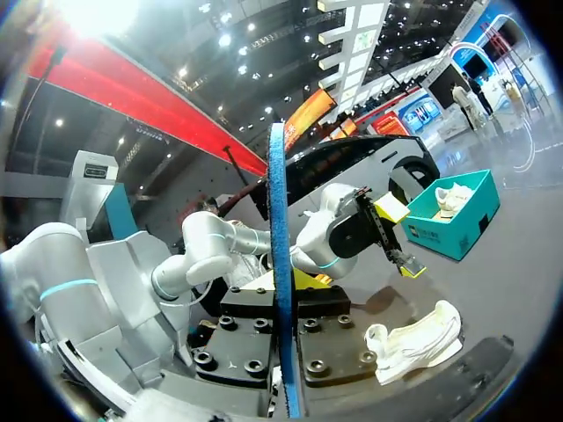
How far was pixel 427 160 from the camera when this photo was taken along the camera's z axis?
2.32 metres

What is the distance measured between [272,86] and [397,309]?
278.90 inches

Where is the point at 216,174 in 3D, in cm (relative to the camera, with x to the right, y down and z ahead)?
(-257.5, -109.3, 682.1)

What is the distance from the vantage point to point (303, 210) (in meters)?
2.67

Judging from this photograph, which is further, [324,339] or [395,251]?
[395,251]

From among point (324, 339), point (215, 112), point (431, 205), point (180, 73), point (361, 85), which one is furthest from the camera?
point (361, 85)

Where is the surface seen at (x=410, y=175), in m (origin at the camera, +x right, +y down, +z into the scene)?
(0.606, -0.131, 0.737)

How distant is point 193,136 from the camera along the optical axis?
5526mm

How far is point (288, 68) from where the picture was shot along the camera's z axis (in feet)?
17.36

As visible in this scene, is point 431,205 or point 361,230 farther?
point 431,205

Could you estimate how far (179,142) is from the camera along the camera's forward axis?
5.57 meters

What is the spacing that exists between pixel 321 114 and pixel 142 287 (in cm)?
749.9

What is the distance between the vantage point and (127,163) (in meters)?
4.63

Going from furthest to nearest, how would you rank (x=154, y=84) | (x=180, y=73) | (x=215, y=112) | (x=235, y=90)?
1. (x=215, y=112)
2. (x=235, y=90)
3. (x=180, y=73)
4. (x=154, y=84)

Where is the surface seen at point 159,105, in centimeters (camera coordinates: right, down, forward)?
(-344.2, -271.6, 380.5)

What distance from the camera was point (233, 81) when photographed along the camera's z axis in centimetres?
494.2

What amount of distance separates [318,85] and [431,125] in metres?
4.97

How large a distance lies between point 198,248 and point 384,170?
271.6 cm

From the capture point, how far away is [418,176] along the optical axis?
238.1 centimetres

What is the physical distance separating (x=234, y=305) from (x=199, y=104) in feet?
21.64

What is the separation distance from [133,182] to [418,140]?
8.55m

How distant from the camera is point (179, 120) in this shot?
15.447 ft

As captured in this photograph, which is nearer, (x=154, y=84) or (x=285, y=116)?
(x=154, y=84)
